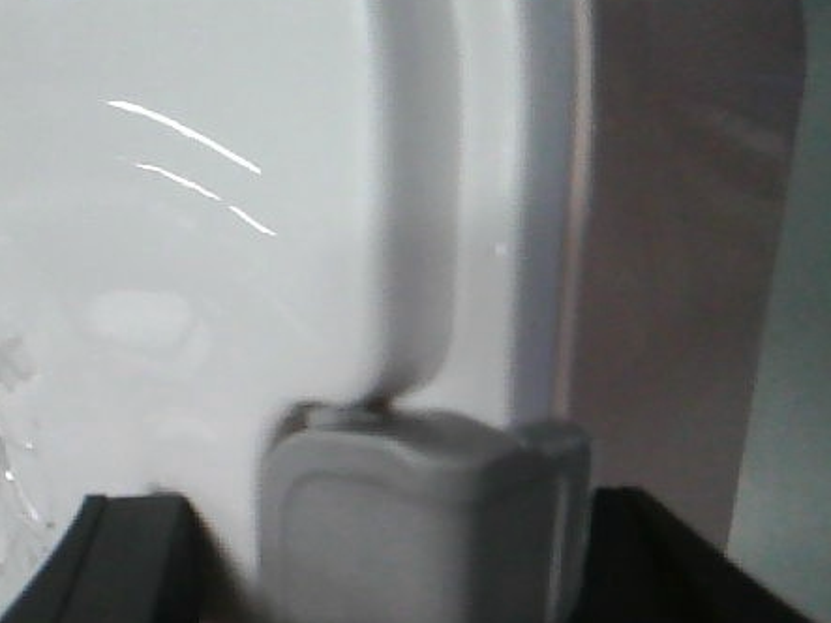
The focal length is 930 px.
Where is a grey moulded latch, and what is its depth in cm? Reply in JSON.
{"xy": [421, 533], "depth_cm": 8.1}
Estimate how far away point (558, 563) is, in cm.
8.8
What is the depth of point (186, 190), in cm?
10.3
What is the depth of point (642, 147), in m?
0.094
